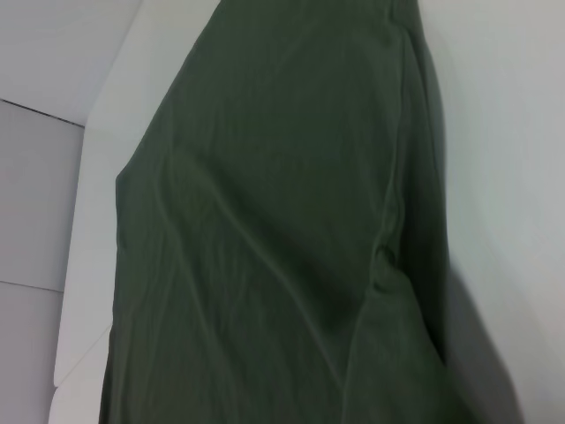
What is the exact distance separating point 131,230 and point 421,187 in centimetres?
47.3

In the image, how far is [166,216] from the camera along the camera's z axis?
1.814ft

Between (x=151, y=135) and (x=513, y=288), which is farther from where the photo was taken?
(x=151, y=135)

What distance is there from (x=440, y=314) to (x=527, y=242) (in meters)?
0.048

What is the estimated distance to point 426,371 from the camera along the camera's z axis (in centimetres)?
21.9

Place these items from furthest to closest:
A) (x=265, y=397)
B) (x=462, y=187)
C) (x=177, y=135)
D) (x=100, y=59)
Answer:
(x=100, y=59) > (x=177, y=135) > (x=265, y=397) > (x=462, y=187)

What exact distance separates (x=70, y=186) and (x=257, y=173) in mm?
758

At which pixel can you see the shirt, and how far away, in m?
(282, 222), 0.353 m

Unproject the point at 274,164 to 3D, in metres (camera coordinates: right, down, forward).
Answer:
(-0.010, -0.035, 0.384)

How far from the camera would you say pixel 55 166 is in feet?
3.446

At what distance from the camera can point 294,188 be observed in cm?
35.2

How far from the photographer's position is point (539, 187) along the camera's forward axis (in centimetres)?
20.2

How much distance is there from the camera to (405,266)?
0.247 m

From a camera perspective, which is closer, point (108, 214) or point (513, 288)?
point (513, 288)

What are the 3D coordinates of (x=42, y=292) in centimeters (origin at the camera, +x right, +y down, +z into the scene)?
(-41.5, 13.5, 91.4)

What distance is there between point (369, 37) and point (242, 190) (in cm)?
15.5

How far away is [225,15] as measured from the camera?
55.8 centimetres

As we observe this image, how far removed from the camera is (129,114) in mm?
829
